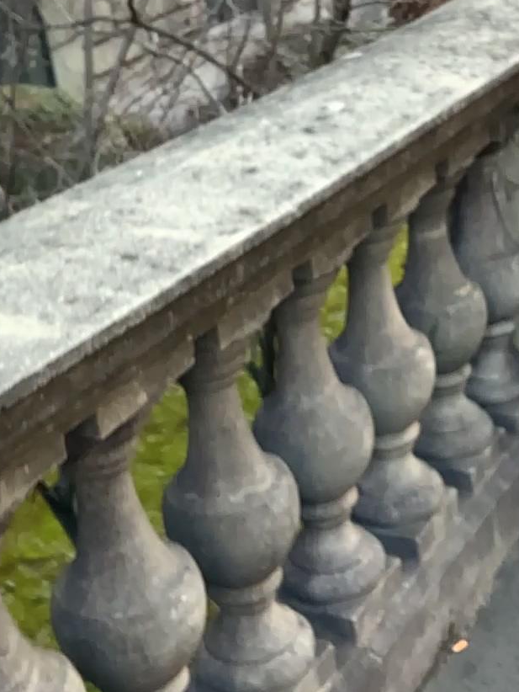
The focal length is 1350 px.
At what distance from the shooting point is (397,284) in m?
2.42

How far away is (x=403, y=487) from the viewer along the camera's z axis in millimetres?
2462

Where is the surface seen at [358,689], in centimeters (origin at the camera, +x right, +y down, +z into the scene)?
(17, 57, 225)

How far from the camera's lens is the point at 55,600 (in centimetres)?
177

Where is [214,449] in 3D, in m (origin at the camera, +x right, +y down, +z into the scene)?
(-0.06, 0.14, 1.91)

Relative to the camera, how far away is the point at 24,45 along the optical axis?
297 cm

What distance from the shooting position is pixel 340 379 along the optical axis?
7.58ft

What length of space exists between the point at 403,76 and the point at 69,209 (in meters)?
0.74

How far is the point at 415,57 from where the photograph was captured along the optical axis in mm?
2331

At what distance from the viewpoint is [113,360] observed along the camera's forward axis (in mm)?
1449

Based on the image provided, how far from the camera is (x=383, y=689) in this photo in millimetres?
2308

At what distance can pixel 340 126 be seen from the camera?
6.48 feet

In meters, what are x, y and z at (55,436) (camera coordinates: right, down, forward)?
(-0.21, 0.09, 1.45)
